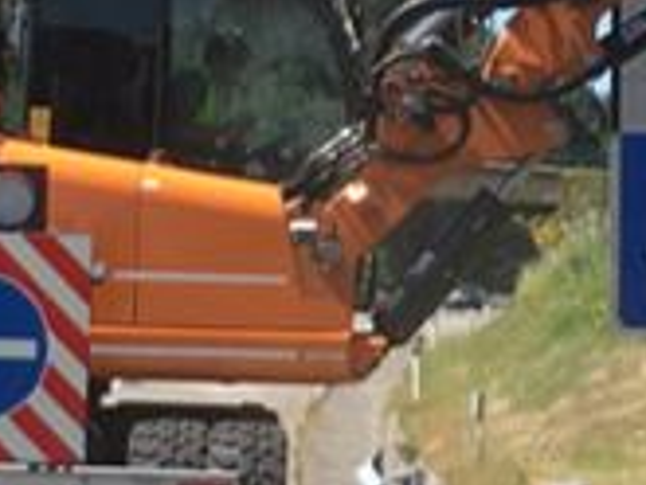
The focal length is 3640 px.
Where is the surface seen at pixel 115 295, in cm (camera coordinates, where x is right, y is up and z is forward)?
(-71, -18, 1273)

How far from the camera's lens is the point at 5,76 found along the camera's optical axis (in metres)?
13.7

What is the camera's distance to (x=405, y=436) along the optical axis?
31.0m

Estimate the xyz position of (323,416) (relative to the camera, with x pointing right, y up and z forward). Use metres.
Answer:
(0.01, -1.58, 33.18)

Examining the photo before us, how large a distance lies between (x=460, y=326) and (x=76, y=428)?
148ft

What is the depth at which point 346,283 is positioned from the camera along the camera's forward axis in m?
12.7

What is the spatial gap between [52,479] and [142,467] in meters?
0.51

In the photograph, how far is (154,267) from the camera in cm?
1276

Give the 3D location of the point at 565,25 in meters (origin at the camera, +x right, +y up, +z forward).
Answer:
(0.83, 0.74, 12.46)

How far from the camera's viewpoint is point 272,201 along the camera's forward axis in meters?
12.8

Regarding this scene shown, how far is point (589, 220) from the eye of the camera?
4785 cm

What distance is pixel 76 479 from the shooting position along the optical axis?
1140cm

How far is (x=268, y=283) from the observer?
41.8 ft

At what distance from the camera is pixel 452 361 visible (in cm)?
4468
